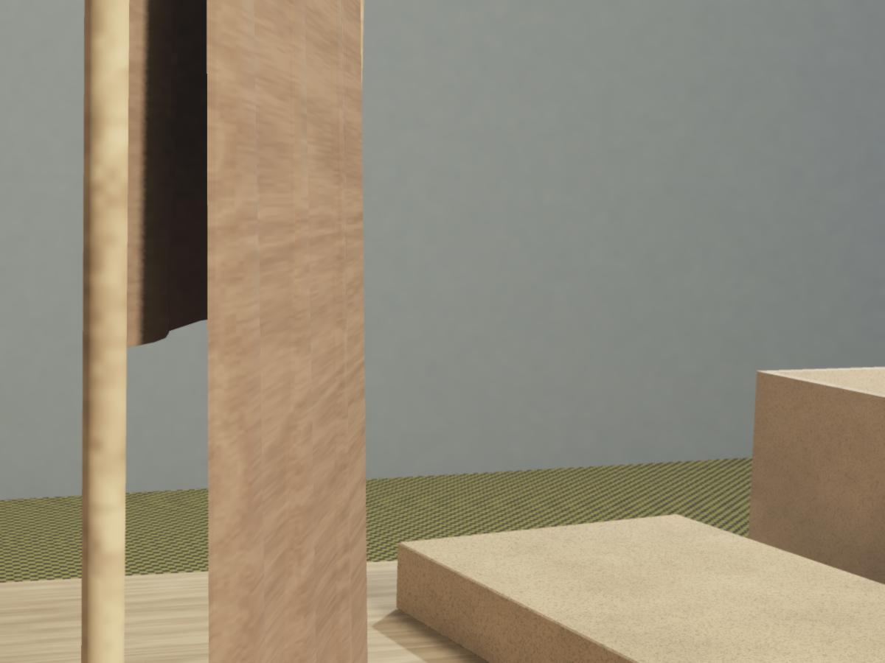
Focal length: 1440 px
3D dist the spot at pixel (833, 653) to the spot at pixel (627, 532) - 213 mm.
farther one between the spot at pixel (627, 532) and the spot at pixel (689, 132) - The spot at pixel (689, 132).
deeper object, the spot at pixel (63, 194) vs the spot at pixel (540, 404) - The spot at pixel (540, 404).
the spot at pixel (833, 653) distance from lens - 595 mm.
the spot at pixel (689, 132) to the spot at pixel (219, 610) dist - 4368 mm.
